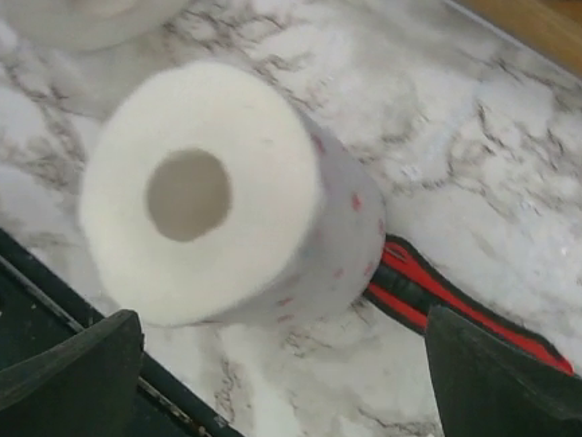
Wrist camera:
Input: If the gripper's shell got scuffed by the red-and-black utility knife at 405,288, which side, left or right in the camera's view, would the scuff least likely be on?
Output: Left.
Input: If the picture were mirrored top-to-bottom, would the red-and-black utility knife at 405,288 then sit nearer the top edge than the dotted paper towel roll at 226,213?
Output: Yes.
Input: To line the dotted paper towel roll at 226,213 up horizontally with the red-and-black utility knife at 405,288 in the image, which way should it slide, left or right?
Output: Right.
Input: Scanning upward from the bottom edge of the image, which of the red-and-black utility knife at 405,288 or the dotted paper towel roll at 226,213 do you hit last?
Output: The dotted paper towel roll.
